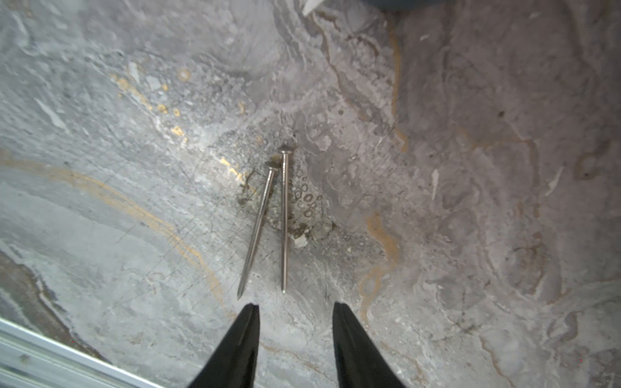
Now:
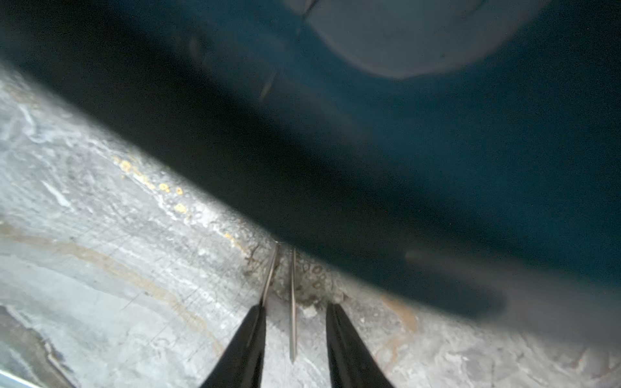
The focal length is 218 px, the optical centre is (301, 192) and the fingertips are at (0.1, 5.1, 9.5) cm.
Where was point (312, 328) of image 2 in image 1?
[302, 259]
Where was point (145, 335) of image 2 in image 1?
[140, 270]
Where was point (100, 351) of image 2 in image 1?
[94, 288]
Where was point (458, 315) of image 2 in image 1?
[435, 245]
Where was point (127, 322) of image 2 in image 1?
[122, 255]
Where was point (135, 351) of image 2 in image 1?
[129, 287]
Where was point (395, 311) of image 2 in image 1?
[379, 240]
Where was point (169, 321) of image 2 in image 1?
[165, 254]
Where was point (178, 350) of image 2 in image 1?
[173, 285]
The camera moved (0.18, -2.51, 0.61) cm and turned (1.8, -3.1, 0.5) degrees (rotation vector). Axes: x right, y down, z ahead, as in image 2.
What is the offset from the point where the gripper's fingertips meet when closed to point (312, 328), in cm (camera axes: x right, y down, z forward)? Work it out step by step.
Match in image 1: (302, 259)
Lens distortion: small
With the camera's turn undone = (302, 259) rotated by (-1.8, 3.1, -0.5) degrees = (315, 267)
Parallax in y = 267 - 328 = -61 px
Pixels from centre = 267 - 192 = 75 px
Depth = (focal length * move down - pixels from centre * move ahead) / parallax = (218 * (-2.51) - 75 * 0.61) / (-61) = (-547.18 - 45.75) / (-61) = -592.93 / (-61) = 9.7 cm
Right of the camera: about 0.5 cm
Down from the camera: about 5.7 cm
Offset = (right, down, depth) - fingertips = (0.5, 5.7, 9.7) - (0.1, 5.1, 9.5) = (0.4, 0.6, 0.2) cm
Is that point where the fingertips would close? yes
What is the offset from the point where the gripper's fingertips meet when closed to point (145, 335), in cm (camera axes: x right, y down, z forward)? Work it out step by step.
Match in image 1: (140, 270)
Lens distortion: small
With the camera's turn undone = (140, 270) rotated by (-1.8, 3.1, -0.5) degrees = (157, 276)
Parallax in y = 276 - 335 = -59 px
Pixels from centre = 276 - 192 = 84 px
Depth = (focal length * move down - pixels from centre * move ahead) / parallax = (218 * (-2.51) - 84 * 0.61) / (-59) = (-547.18 - 51.24) / (-59) = -598.42 / (-59) = 10.1 cm
Right of the camera: about -7.3 cm
Down from the camera: about 6.2 cm
Offset = (right, down, depth) - fingertips = (-7.3, 6.2, 10.1) - (0.1, 5.1, 9.5) = (-7.4, 1.1, 0.6) cm
Is that point where the fingertips would close? no
